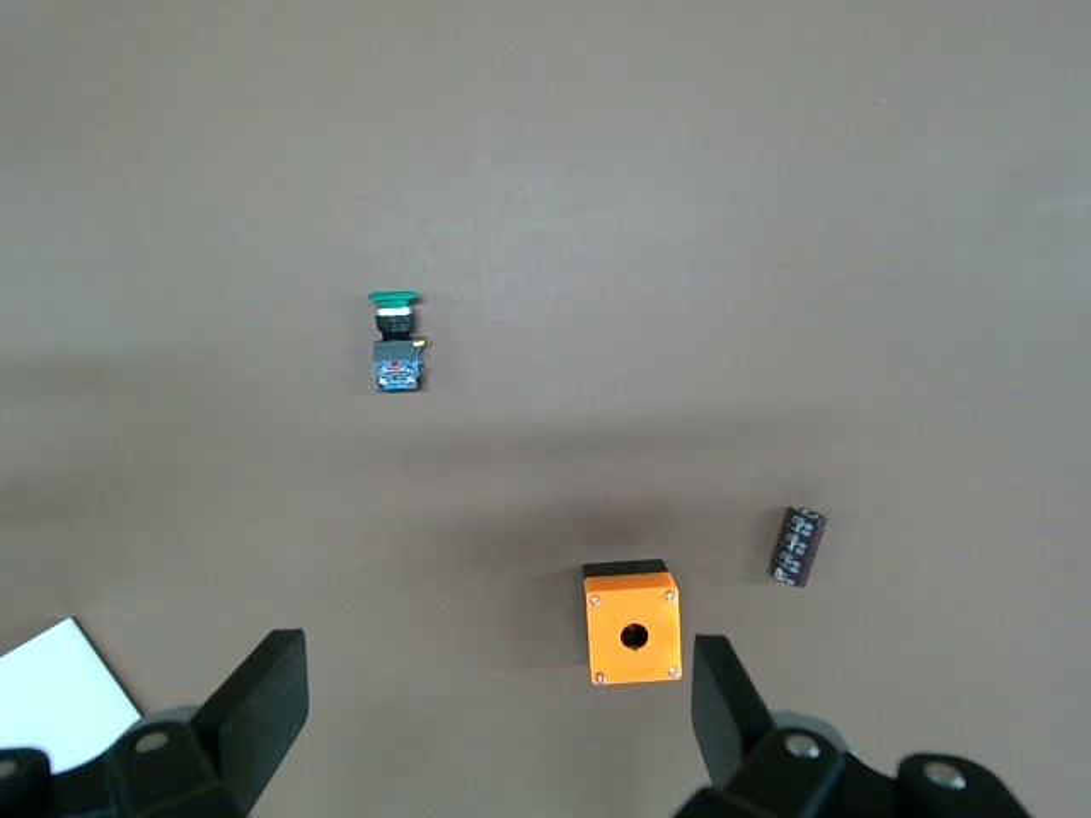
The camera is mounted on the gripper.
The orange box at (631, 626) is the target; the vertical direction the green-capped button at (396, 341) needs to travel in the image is down.
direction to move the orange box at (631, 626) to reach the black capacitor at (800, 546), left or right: right
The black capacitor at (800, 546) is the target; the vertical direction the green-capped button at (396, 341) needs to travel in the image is down.
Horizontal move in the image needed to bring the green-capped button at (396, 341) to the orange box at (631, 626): right.
